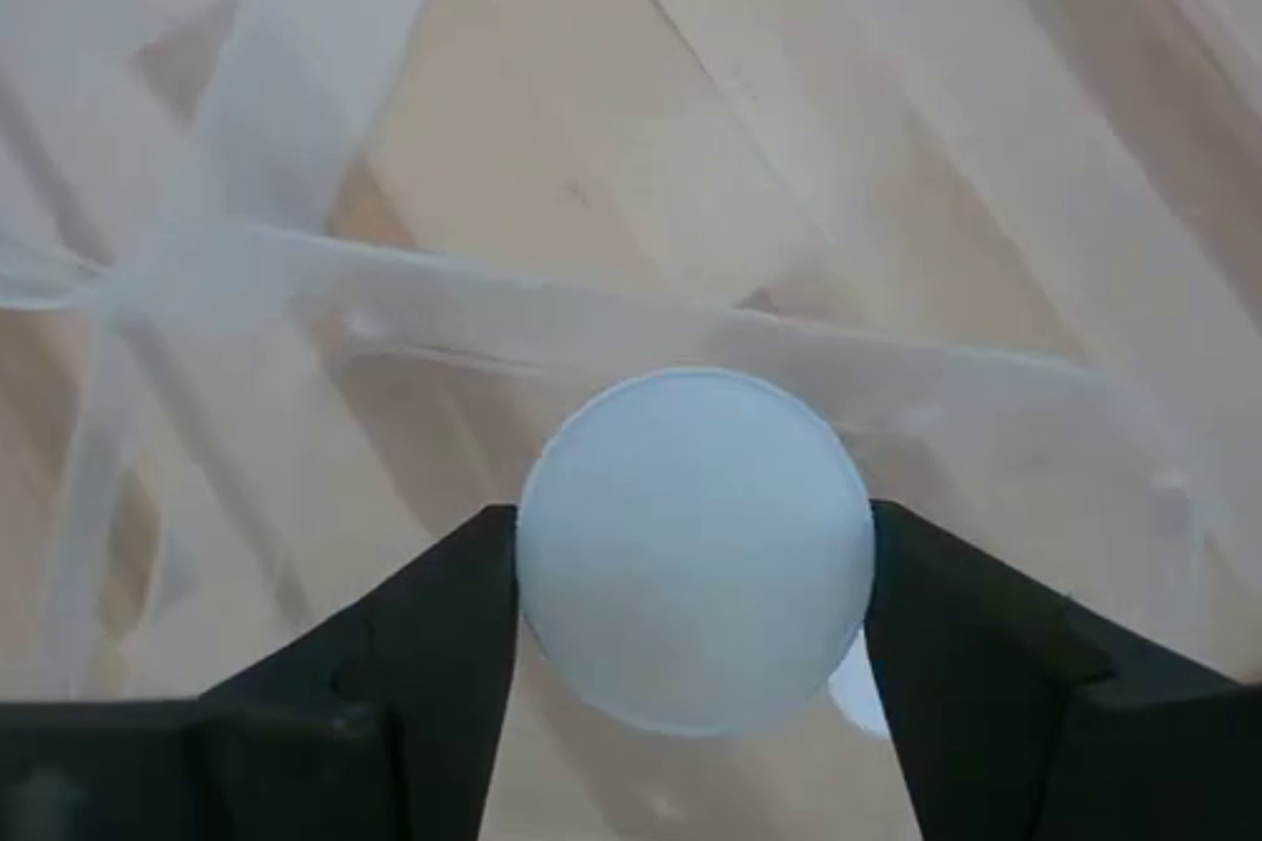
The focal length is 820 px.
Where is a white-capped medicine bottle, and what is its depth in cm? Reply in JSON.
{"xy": [696, 552], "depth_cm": 10.3}
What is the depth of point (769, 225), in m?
0.230
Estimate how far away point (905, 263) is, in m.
0.229
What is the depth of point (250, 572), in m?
0.223
